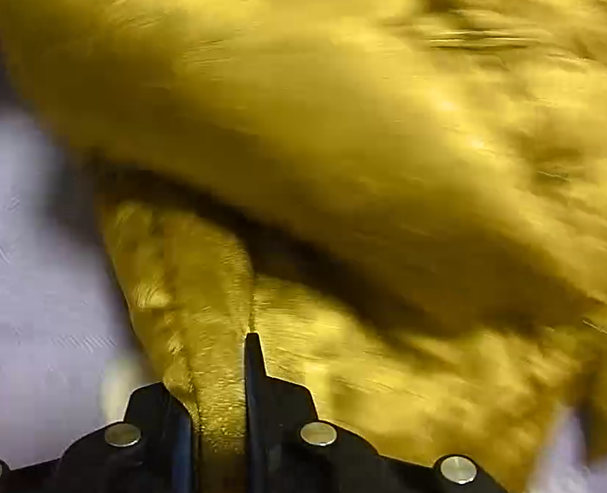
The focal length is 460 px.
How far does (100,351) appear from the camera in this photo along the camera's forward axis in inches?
6.14

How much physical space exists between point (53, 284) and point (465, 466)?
0.490ft

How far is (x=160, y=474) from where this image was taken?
0.246 ft

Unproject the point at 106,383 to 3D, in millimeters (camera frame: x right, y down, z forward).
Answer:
(-73, 53, 155)

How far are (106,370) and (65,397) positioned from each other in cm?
2.0

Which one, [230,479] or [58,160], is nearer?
[230,479]

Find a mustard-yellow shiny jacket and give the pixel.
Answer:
[298,51]

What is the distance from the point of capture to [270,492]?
0.238 ft

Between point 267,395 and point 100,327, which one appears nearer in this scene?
point 267,395

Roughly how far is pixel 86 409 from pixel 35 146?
10.8 cm

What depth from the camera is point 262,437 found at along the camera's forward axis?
0.085m

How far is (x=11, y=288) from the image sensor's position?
14.5 cm

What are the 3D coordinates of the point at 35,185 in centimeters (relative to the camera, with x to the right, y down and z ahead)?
(-10.4, -2.4, 15.5)

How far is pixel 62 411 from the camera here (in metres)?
0.147

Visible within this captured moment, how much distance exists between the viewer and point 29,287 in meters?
0.148

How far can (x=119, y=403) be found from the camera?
0.154 meters
